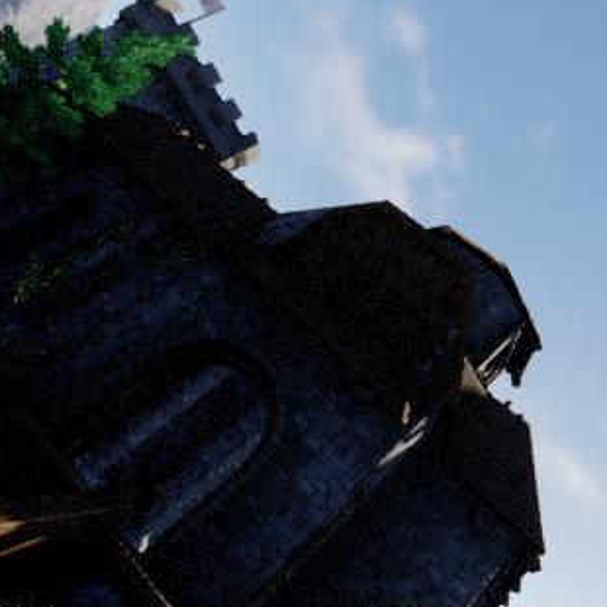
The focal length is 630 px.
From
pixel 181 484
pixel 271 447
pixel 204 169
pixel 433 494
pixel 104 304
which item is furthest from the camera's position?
pixel 204 169

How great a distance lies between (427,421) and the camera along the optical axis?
13.0 metres

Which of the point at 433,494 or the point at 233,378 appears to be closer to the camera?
the point at 433,494

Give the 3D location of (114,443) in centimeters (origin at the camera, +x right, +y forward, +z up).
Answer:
(-423, 1609, -317)

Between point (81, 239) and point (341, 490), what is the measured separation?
1177 centimetres

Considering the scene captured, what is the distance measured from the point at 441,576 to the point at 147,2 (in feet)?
121

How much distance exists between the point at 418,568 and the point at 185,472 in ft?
30.5

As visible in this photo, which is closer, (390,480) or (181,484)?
(390,480)

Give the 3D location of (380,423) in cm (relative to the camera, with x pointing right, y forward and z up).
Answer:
(160, 1261, -234)

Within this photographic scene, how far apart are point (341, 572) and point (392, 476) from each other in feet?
7.39

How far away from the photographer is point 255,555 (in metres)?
11.5

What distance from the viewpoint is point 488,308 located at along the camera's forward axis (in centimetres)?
1835

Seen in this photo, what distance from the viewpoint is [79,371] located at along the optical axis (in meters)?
13.7

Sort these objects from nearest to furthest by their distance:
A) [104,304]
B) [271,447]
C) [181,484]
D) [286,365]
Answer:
[271,447]
[286,365]
[104,304]
[181,484]

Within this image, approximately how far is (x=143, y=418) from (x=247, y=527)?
5531 millimetres

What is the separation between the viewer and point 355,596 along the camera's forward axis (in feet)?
45.3

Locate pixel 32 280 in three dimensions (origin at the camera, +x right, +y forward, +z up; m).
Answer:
(-7.09, 18.54, 0.73)

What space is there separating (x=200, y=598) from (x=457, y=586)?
18.6ft

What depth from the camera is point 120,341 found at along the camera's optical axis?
46.0ft

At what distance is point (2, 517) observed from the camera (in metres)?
7.96

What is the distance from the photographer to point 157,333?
14150mm

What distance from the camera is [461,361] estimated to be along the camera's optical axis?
13273 millimetres

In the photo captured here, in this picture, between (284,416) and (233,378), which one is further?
(233,378)
